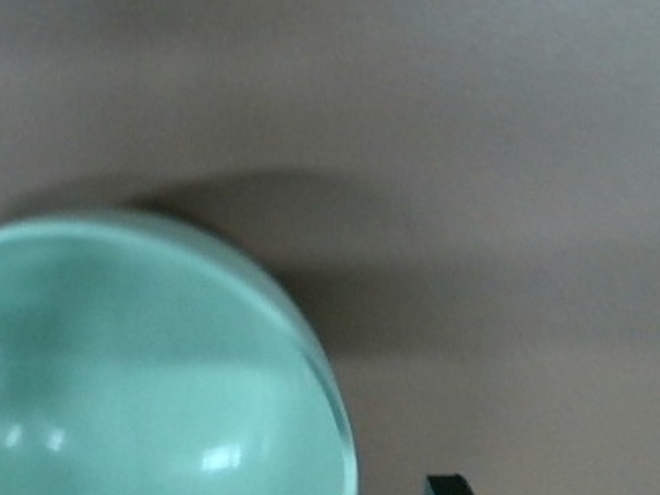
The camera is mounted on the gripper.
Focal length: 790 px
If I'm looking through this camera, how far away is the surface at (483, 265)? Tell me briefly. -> The camera is 9.3 in from the surface at (483, 265).
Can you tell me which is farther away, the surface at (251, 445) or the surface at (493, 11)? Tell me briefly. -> Farther: the surface at (251, 445)
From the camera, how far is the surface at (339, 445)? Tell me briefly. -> 8.6 in, roughly.
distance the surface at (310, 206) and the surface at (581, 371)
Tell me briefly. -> The distance is about 3.8 in.
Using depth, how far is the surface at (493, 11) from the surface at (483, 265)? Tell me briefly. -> Somewhere around 2.9 in.
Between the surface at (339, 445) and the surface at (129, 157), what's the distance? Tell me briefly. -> I'd say 4.0 in.
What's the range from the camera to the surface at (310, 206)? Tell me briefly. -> Looks like 9.1 in.
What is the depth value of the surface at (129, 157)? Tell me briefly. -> 8.9 in from the camera.
